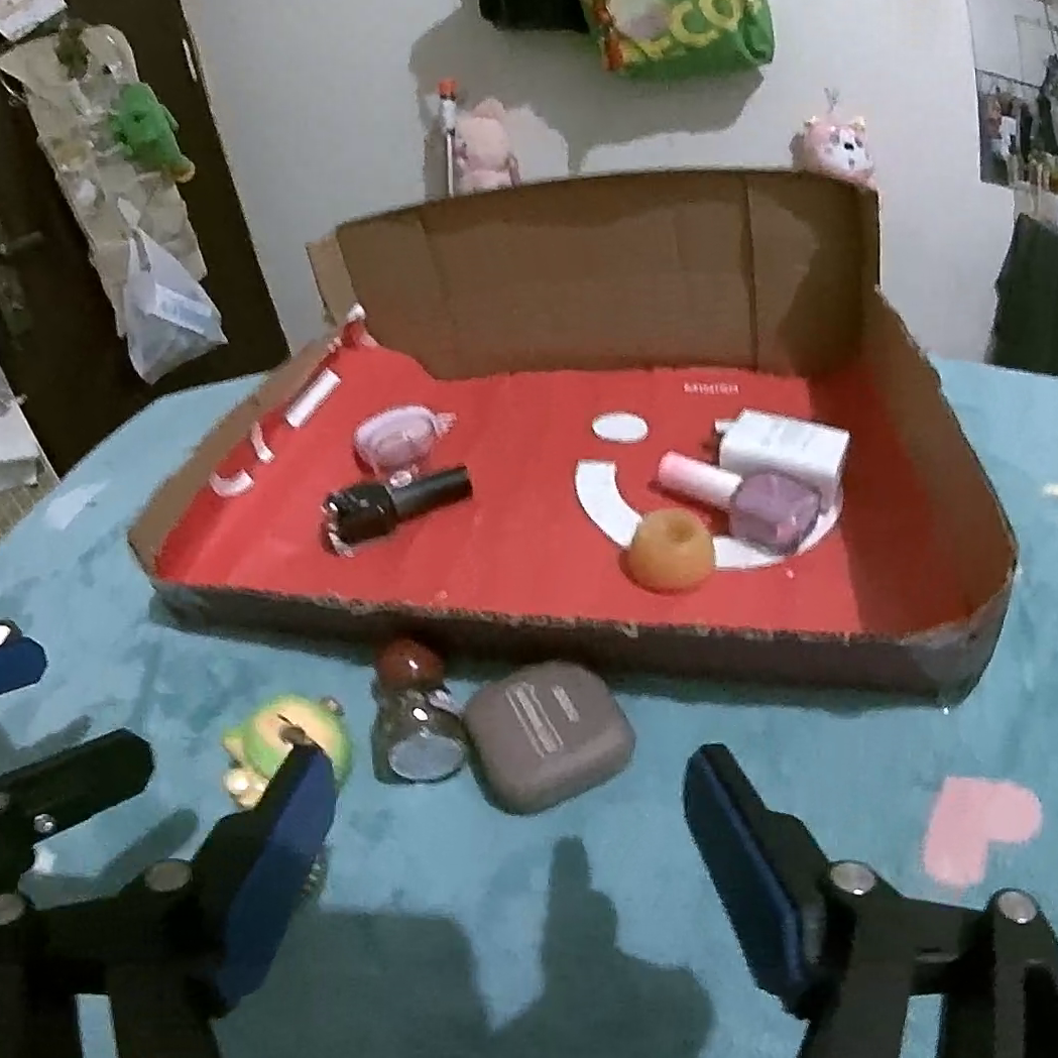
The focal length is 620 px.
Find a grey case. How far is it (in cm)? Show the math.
Pixel: (548, 736)
Edge pixels: (473, 767), (616, 700)
Span in the image = √((616 - 473)² + (767 - 700)²) = 158 px
Real span ≈ 5.2 cm
Depth = focal length × real span / span in the image = 620 × 5.2 / 158 = 20.4 cm
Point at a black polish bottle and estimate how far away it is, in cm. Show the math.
Pixel: (393, 502)
Edge pixels: (327, 525), (468, 474)
Span in the image = √((468 - 327)² + (525 - 474)²) = 150 px
Real span ≈ 7.7 cm
Depth = focal length × real span / span in the image = 620 × 7.7 / 150 = 31.8 cm
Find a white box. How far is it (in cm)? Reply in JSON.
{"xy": [791, 446], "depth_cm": 26.8}
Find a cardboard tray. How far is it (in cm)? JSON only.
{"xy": [704, 644], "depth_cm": 18.7}
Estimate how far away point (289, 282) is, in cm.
145.6
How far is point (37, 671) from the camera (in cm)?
19.5
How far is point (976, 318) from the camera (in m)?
0.988
